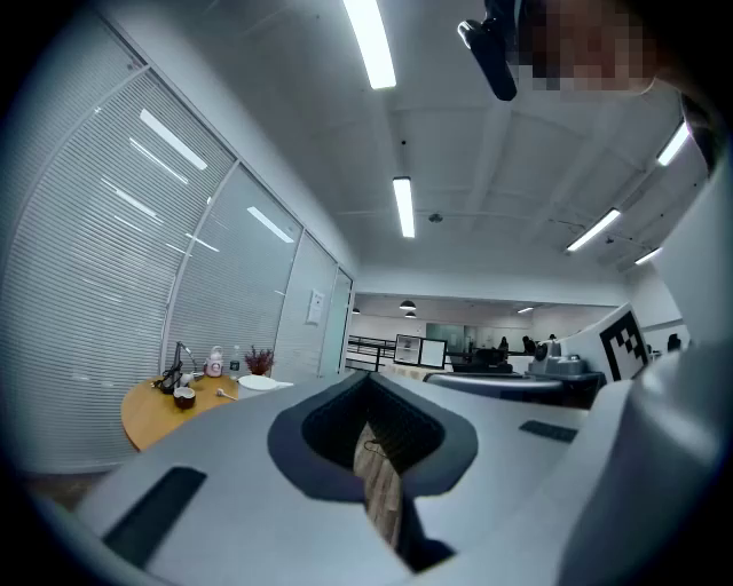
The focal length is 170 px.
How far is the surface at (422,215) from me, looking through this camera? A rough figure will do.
3.2 metres
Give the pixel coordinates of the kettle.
(214,365)
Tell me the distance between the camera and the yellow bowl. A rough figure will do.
I don't see any yellow bowl in this image.
